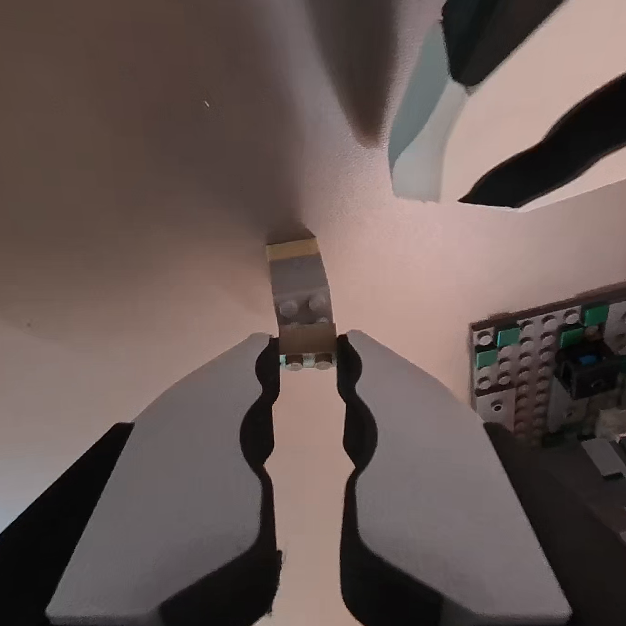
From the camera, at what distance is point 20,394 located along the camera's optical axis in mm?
182

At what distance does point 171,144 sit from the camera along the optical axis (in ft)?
0.46

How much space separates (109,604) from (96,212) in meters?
0.12

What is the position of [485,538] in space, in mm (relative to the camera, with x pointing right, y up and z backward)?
(25, -33, -70)

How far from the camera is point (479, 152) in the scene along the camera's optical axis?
0.327 ft

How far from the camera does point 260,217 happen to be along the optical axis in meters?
0.15

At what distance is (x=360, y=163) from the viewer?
149 millimetres

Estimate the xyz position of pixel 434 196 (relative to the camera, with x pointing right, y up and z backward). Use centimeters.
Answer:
(2.7, 2.5, -11.7)

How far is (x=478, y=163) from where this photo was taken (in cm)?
10.4

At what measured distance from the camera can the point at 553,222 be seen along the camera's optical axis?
168 mm

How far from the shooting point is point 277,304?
5.29 inches

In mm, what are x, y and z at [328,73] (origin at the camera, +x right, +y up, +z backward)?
(4, 59, -135)

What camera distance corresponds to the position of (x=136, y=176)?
143 mm
